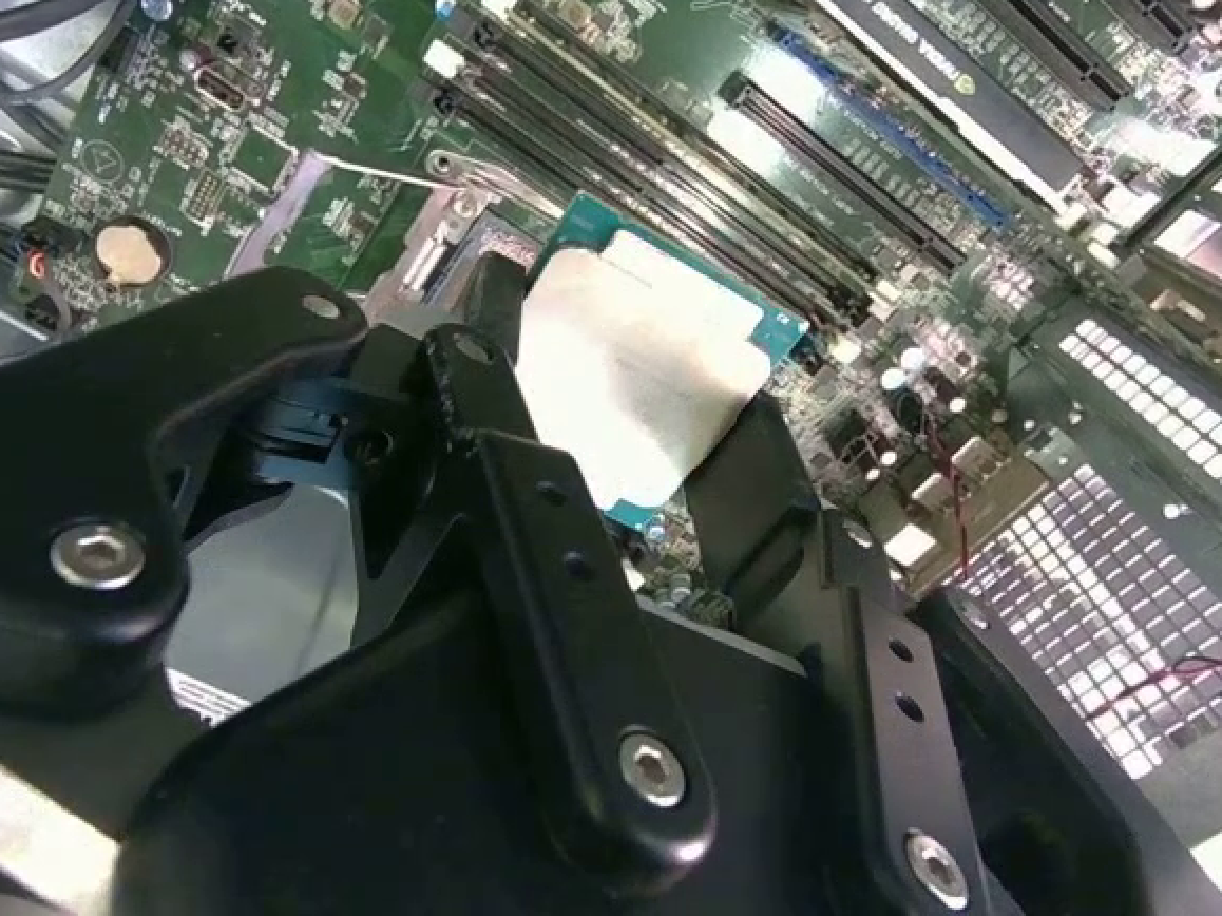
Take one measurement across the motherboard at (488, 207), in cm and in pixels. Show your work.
Actual size ~ 34.7 cm
Edge pixels: (45, 207), (1153, 207)
Size in the image = 1153 - 45 = 1108 px
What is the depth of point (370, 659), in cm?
7.0
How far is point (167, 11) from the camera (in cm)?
23.1
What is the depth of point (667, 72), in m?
0.240
